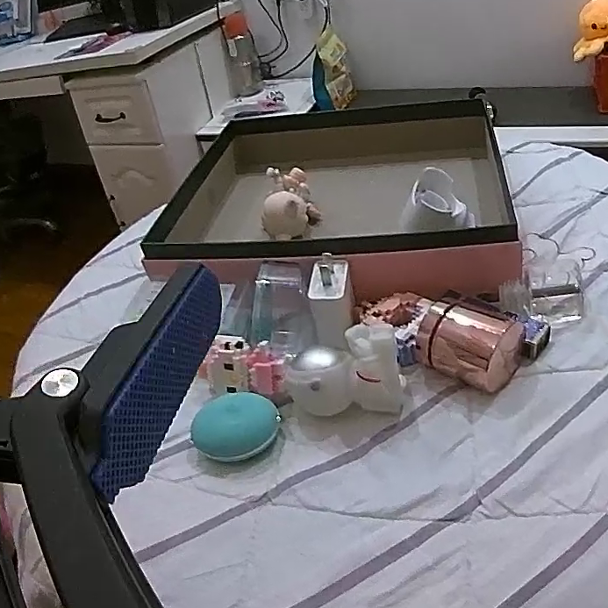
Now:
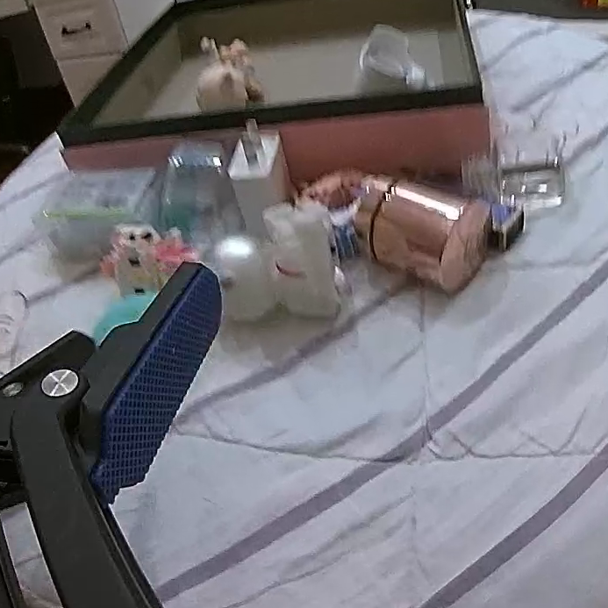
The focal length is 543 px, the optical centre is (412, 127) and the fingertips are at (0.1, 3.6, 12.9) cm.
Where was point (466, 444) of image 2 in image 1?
[508, 507]
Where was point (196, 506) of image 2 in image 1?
[294, 559]
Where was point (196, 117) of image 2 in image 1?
[271, 241]
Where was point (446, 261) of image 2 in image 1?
[491, 367]
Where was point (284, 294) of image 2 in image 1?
[359, 395]
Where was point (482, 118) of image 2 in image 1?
[516, 251]
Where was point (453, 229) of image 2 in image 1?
[495, 341]
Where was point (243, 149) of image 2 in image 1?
[320, 276]
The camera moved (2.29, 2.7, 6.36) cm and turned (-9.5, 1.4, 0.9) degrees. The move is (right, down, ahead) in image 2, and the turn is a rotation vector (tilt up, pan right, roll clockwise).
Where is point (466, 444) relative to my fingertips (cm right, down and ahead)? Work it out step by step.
Match in image 1: (508, 507)
Lens distortion: too large to triangulate
Depth ≈ 17.6 cm
Right of the camera ≈ 2.0 cm
Down from the camera ≈ 11.8 cm
From the fingertips = (right, down, depth) - fingertips = (2.0, 11.8, 17.6) - (0.1, 3.6, 12.9) = (1.9, 8.2, 4.7) cm
Is that point where the fingertips would close? no
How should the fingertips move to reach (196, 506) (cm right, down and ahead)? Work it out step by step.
Match in image 1: (294, 559)
Lens distortion: too large to triangulate
Depth ≈ 15.6 cm
Right of the camera ≈ -8.2 cm
Down from the camera ≈ 14.4 cm
From the fingertips = (right, down, depth) - fingertips = (-8.2, 14.4, 15.6) - (0.1, 3.6, 12.9) = (-8.3, 10.8, 2.7) cm
Is that point where the fingertips would close? no
